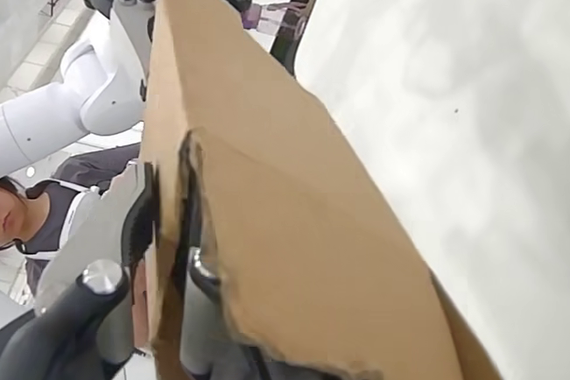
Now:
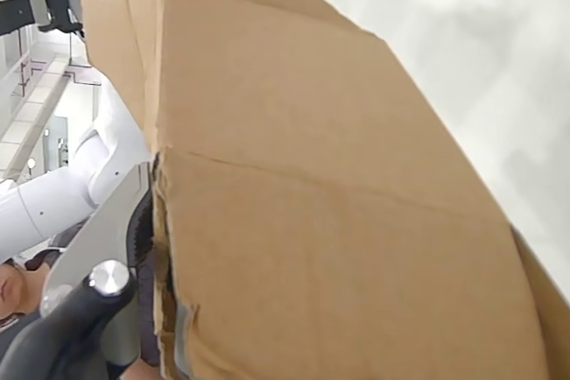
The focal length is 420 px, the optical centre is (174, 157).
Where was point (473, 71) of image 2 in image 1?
[557, 48]
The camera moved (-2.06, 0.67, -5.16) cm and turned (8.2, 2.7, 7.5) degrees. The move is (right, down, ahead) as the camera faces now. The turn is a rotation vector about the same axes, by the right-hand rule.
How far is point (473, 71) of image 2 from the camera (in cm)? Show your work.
In image 1: (557, 48)
Lens distortion: too large to triangulate
Depth by eye ≈ 25.5 cm
